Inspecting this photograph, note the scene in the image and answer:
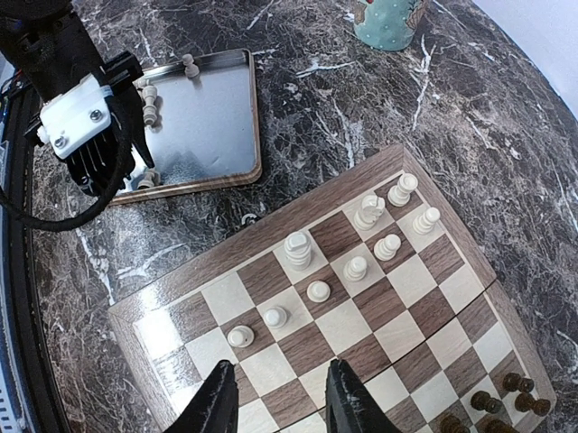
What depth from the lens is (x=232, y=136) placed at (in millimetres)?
289

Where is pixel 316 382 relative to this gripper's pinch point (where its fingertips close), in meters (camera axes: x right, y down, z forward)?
(0.024, 0.063, 0.100)

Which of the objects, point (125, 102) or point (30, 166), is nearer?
point (125, 102)

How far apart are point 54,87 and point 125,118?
8.3 centimetres

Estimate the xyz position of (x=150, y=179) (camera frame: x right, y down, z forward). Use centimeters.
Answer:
(-12.2, -3.6, 27.2)

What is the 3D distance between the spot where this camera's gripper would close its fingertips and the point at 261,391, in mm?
123

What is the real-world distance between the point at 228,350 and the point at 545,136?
0.413 meters

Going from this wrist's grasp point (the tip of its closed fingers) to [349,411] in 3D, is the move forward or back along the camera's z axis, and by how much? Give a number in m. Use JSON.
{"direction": "back", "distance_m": 0.028}

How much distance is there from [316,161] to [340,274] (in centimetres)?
11.0

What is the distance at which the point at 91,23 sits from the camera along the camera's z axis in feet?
1.307

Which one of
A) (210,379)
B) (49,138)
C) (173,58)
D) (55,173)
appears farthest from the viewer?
(173,58)

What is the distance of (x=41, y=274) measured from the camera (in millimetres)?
257

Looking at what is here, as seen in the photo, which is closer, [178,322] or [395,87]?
[178,322]

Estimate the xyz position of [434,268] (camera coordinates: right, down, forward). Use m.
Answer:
(0.117, 0.039, 0.213)

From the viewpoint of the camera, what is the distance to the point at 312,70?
0.314m

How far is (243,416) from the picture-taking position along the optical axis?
188 mm

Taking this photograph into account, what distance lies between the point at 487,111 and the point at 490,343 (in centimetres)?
25.1

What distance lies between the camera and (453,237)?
0.220 metres

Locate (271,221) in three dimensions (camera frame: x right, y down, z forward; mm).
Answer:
(-7, 3, 234)

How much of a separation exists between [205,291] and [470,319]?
203mm

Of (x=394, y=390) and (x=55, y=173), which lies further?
(x=55, y=173)

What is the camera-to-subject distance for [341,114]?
11.52 inches

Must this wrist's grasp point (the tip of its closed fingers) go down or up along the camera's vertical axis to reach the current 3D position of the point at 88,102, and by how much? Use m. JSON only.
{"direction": "up", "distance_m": 0.117}

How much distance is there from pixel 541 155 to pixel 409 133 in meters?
0.176

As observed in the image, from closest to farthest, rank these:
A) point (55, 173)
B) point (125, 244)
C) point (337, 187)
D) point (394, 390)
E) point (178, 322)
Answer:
1. point (394, 390)
2. point (178, 322)
3. point (337, 187)
4. point (125, 244)
5. point (55, 173)

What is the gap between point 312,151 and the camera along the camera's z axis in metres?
0.281

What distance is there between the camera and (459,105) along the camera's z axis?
0.291 m
